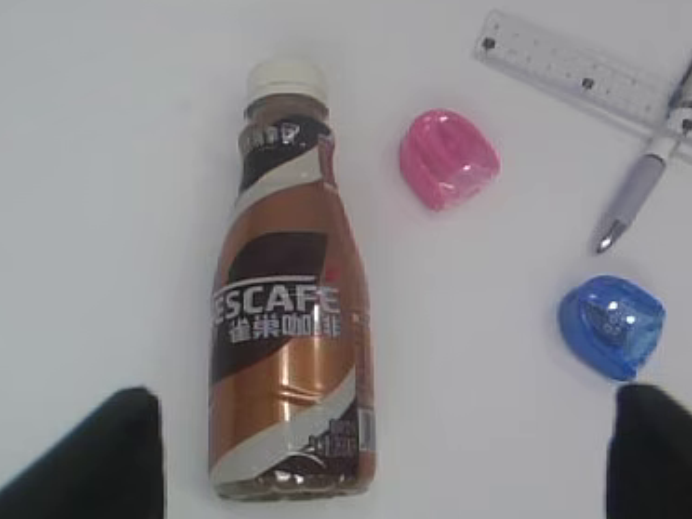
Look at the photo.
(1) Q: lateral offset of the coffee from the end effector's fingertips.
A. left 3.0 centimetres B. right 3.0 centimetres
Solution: A
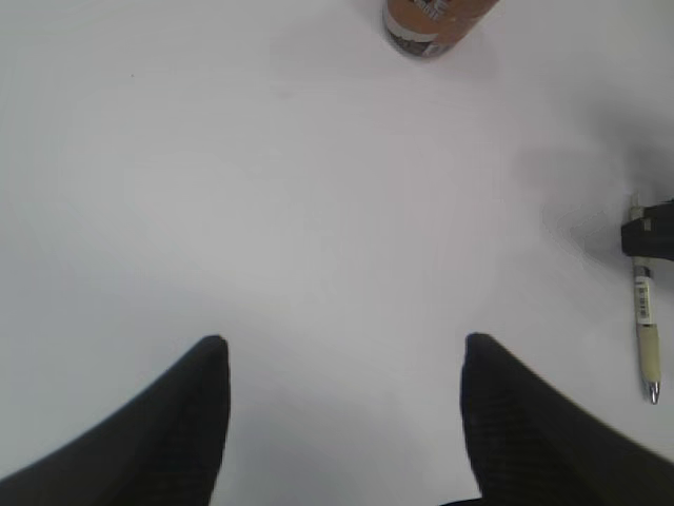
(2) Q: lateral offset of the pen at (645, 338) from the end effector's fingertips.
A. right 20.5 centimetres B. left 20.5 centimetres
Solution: A
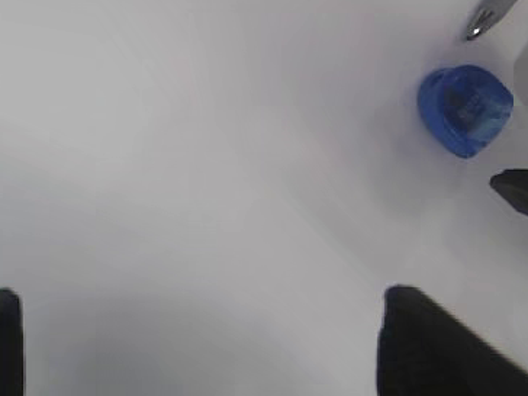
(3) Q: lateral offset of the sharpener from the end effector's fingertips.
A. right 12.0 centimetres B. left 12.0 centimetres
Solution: A
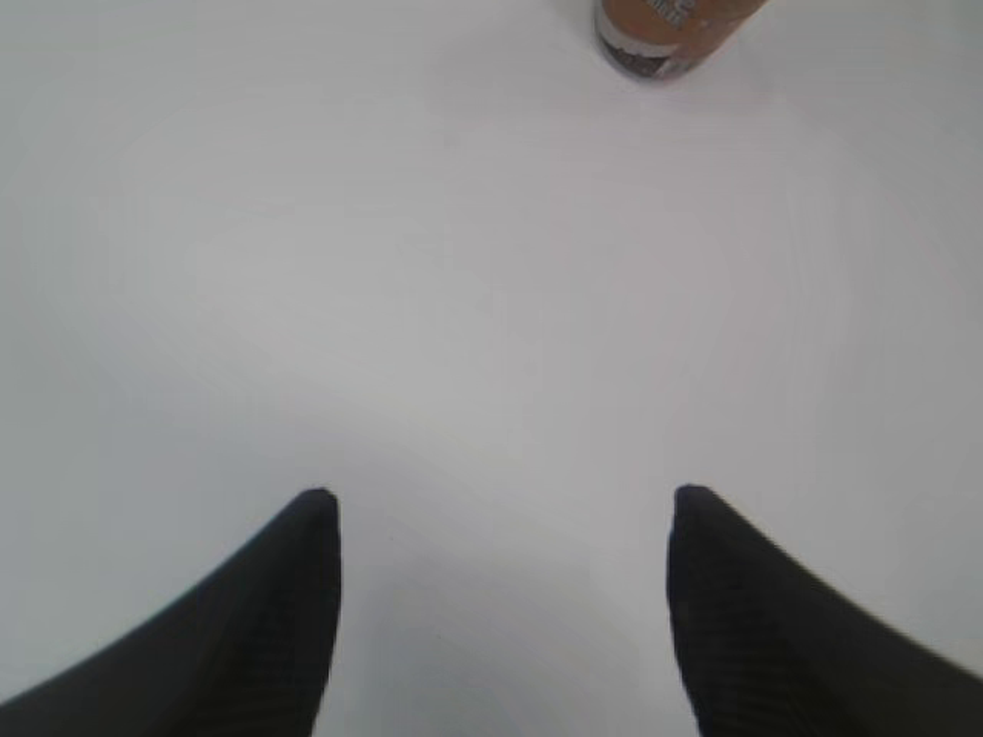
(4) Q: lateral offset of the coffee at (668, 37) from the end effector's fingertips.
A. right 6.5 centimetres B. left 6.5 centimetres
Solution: A
